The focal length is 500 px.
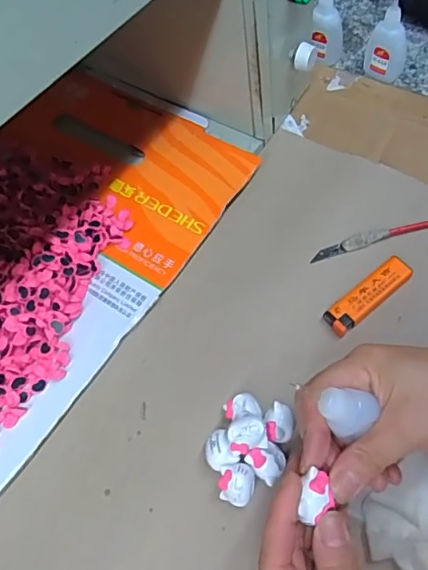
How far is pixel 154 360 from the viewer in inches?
15.97

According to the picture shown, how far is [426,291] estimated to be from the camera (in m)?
0.40

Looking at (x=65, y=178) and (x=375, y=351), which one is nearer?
(x=375, y=351)

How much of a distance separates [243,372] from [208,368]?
28 millimetres

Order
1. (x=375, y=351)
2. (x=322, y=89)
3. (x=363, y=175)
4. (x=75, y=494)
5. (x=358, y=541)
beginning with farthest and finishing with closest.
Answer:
(x=322, y=89), (x=363, y=175), (x=75, y=494), (x=358, y=541), (x=375, y=351)

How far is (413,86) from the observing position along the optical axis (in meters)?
0.53

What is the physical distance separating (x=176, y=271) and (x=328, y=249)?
0.431 feet

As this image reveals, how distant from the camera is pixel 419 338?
38.7cm

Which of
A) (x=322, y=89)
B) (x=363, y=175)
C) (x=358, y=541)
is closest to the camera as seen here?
(x=358, y=541)

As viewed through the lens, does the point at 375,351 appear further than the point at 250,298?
No

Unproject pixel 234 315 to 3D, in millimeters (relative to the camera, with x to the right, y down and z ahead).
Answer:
(18, 24, 415)

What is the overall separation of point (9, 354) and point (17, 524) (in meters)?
0.11

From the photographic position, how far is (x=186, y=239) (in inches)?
17.27

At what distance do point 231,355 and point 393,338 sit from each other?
128 mm

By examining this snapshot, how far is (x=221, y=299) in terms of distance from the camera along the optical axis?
41.9cm

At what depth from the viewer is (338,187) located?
46.5 cm

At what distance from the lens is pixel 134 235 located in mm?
446

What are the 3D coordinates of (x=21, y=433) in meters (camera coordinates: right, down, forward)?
(-0.132, 0.101, 0.382)

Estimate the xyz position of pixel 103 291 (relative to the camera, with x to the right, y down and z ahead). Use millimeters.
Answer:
(-89, 4, 428)

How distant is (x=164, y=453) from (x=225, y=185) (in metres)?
0.23

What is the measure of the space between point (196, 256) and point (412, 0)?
1.359ft

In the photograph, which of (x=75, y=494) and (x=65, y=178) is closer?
(x=75, y=494)

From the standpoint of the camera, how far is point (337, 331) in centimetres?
39.4
